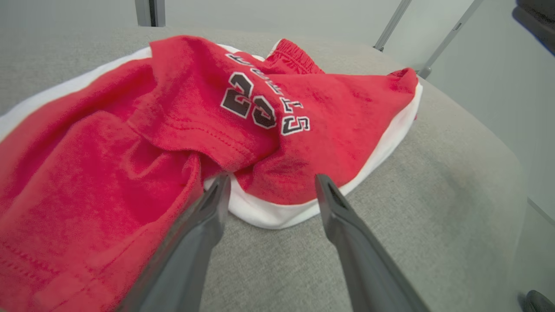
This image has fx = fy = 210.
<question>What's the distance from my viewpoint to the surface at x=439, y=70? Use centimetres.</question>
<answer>Approximately 127.4 centimetres</answer>
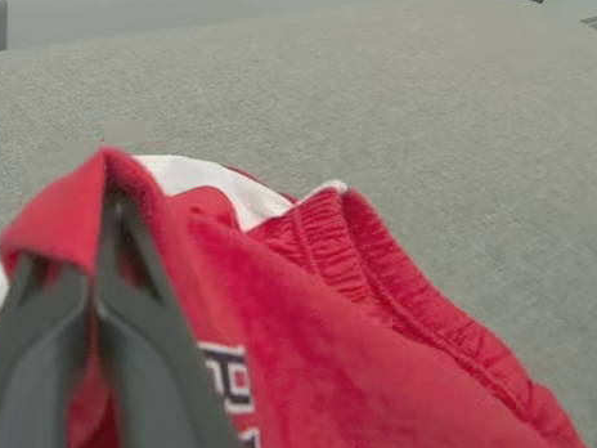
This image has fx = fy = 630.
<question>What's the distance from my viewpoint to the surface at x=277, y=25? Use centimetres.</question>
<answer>Approximately 46.9 centimetres</answer>
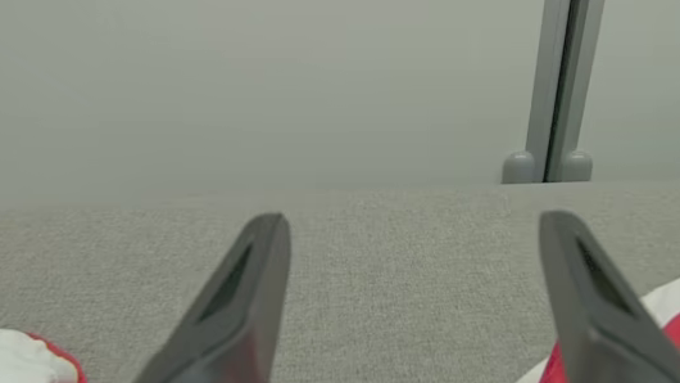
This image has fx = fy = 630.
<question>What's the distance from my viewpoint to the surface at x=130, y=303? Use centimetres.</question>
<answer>Approximately 32.6 centimetres</answer>
